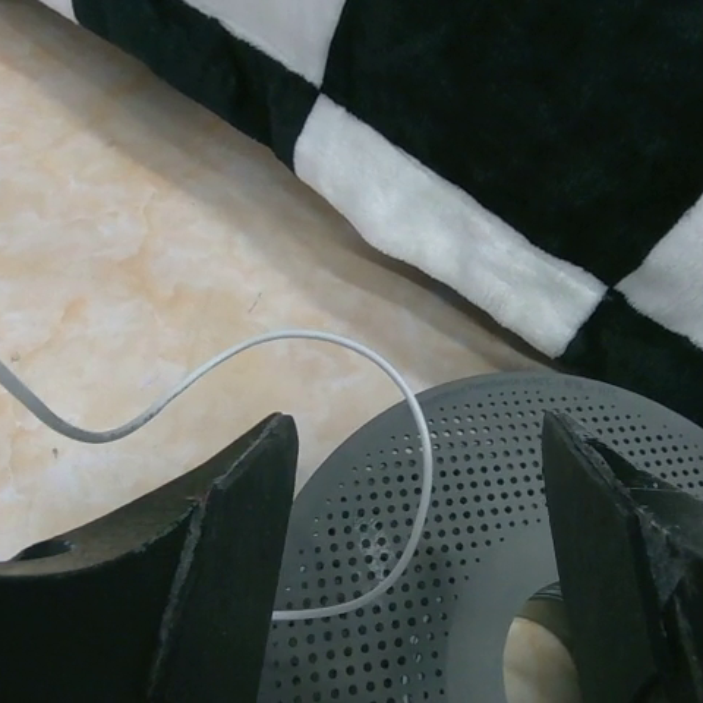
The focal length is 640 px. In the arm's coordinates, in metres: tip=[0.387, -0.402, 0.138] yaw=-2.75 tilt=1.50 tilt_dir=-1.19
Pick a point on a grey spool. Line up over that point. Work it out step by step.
Grey spool: at (410, 651)
Going straight down, the gripper lands at: (388, 515)
Offset right in the picture ≈ 0.007 m
Offset up in the picture ≈ -0.038 m
Picture right, in the arm's axes = (cos(yaw), sin(yaw)) = (cos(-2.75), sin(-2.75)) = (-0.924, -0.382)
Picture up, in the arm's axes = (-sin(yaw), cos(yaw)) = (0.382, -0.924)
Move = offset right × picture right + offset up × picture up = 0.007 × (-0.924, -0.382) + (-0.038) × (0.382, -0.924) = (-0.021, 0.032) m
Target = tip + move = (0.387, -0.402) + (-0.021, 0.032) = (0.366, -0.370) m
Length of the move = √((-0.021)² + 0.032²) = 0.038 m
Lined up before moving (within 0.02 m)? 0.038 ≥ 0.02, so no
